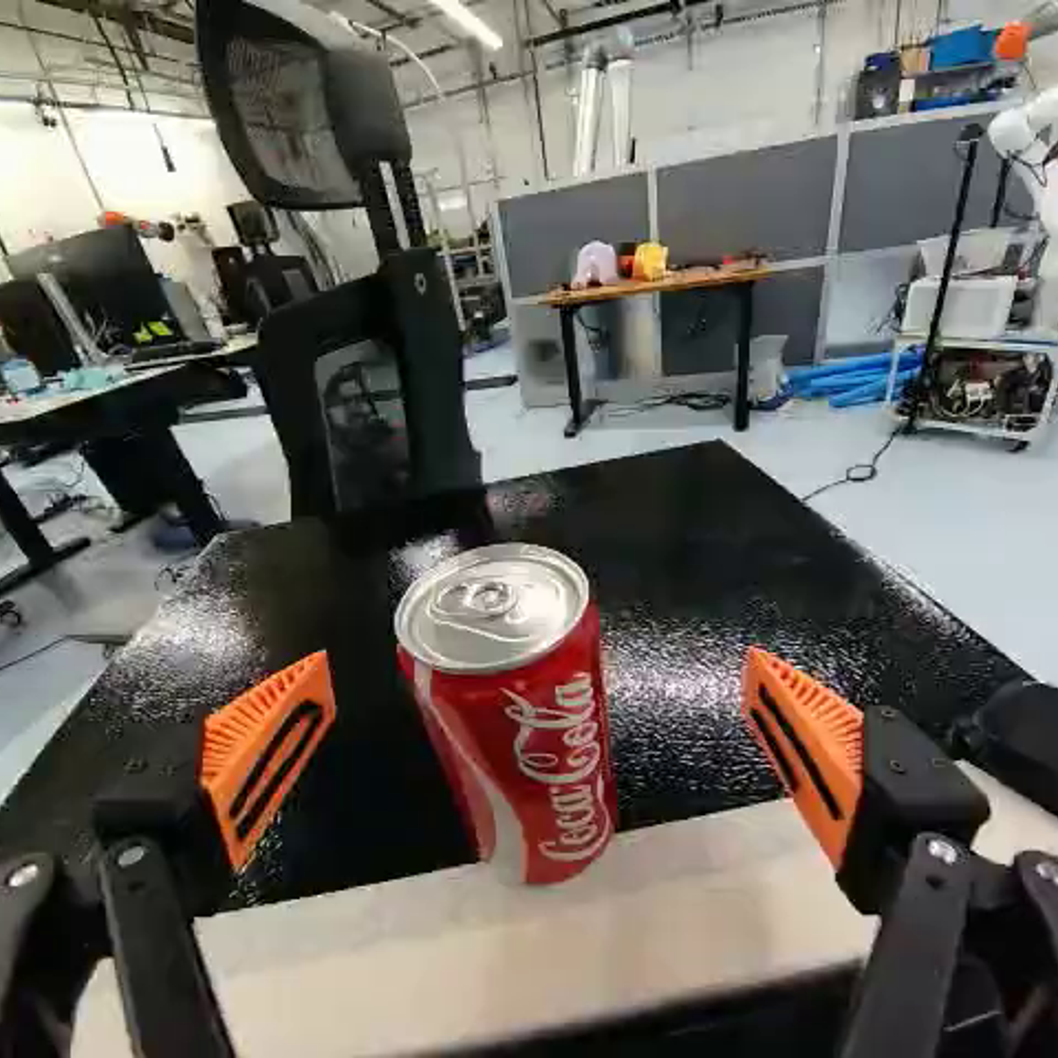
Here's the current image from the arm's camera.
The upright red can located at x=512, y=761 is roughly 2.0 inches across.
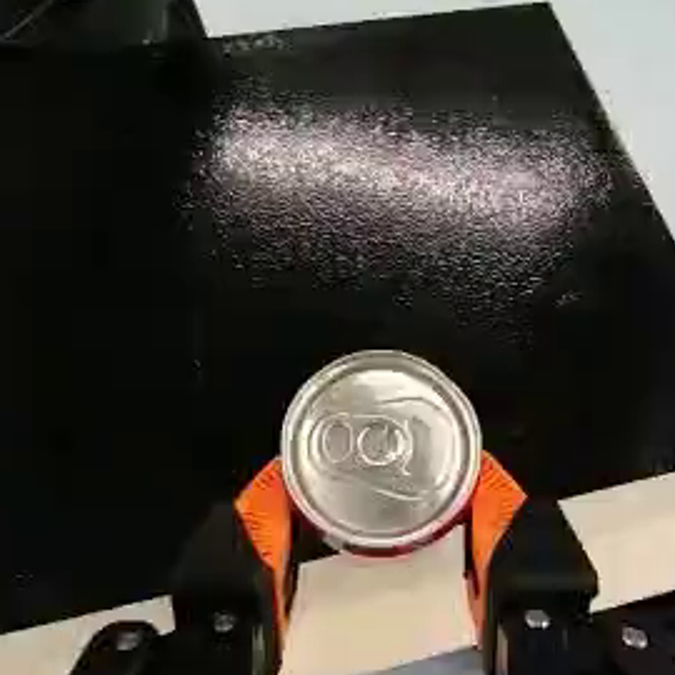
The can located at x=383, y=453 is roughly 2.3 inches across.
